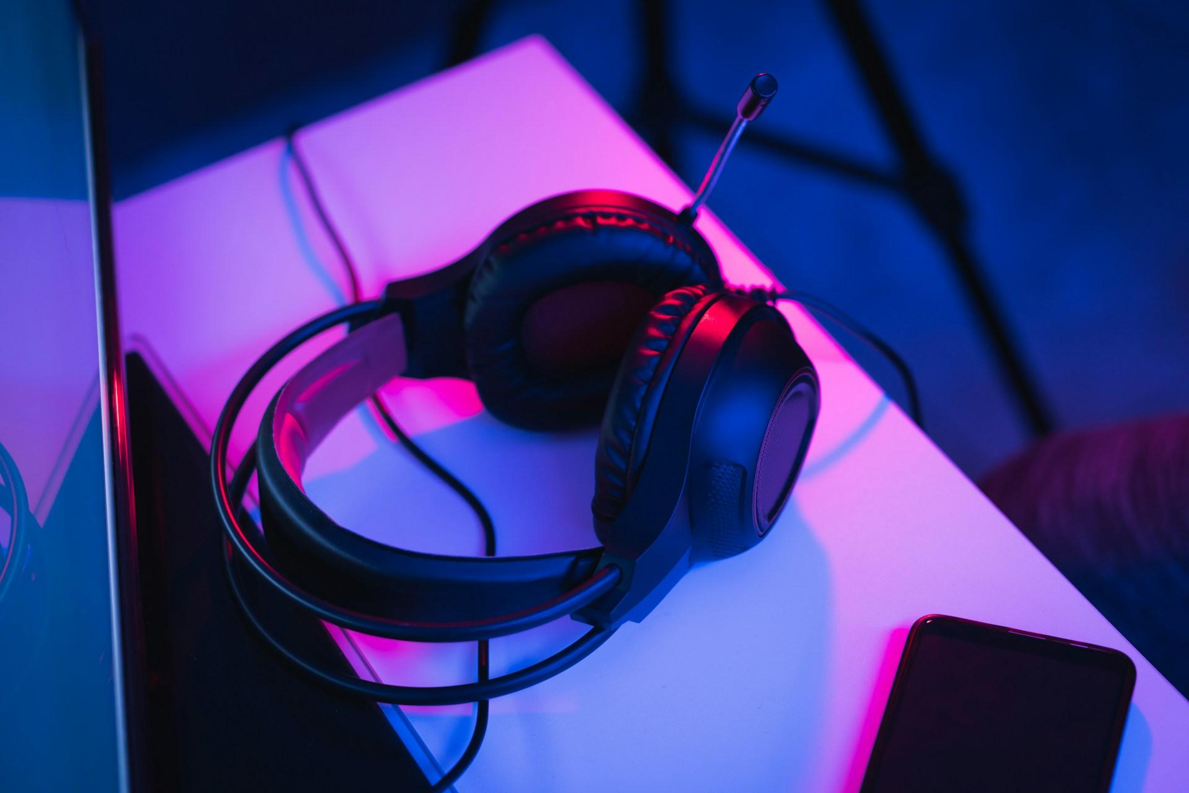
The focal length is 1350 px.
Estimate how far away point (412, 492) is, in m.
0.542
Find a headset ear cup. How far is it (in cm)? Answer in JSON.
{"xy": [570, 308], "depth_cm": 51.8}
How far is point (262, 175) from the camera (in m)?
0.657
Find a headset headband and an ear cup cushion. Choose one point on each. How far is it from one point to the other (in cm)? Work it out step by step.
Headset headband: pixel (359, 552), depth ~ 43.8 cm
Ear cup cushion: pixel (641, 397), depth ~ 45.1 cm
Offset in the image plane ~ 10.4 cm
Depth offset = 45.1 - 43.8 = 1.3 cm
Total distance = sqrt(offset in the image plane**2 + depth offset**2) = sqrt(10.4**2 + 1.3**2) = 10.5 cm
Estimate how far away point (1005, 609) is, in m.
0.507
